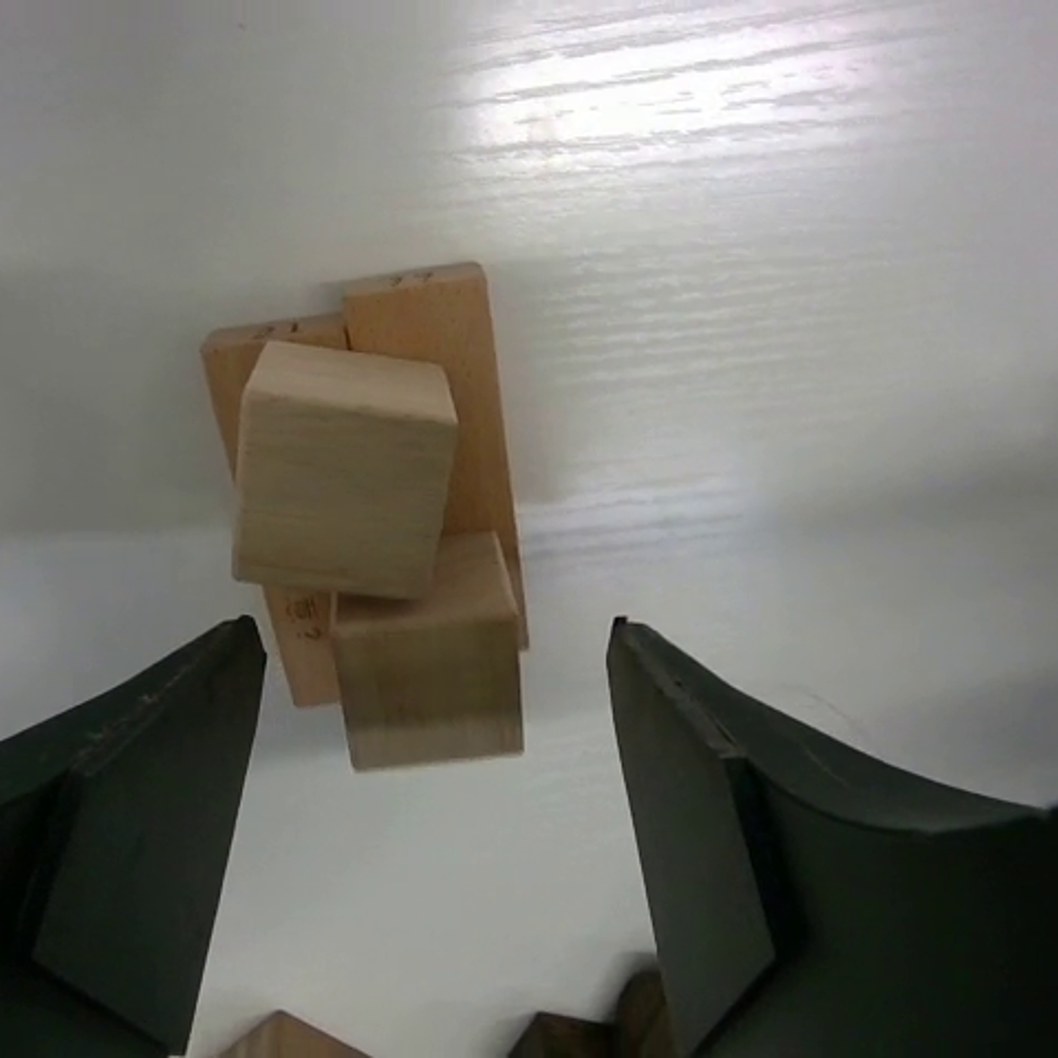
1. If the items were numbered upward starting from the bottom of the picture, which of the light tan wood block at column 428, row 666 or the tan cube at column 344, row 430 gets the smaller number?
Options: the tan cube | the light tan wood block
the light tan wood block
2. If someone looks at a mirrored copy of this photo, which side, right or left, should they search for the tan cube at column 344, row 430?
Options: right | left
right
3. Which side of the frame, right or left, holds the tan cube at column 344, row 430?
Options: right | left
left
